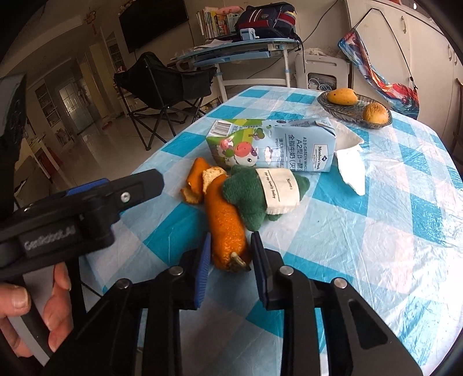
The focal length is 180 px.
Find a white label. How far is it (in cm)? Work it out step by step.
Position in the image: (280, 187)
Edges: (274, 168), (285, 213)
Apparent size = √((285 − 274)² + (213 − 168)²) = 46 px
Physical size ≈ 3.5 cm
Depth = focal length × physical size / apparent size = 180 × 3.5 / 46 = 13.7 cm
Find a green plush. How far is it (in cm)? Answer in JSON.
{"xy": [243, 191], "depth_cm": 12.3}
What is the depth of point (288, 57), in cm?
89.5
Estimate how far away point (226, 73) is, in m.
1.336
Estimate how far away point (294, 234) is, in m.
0.124
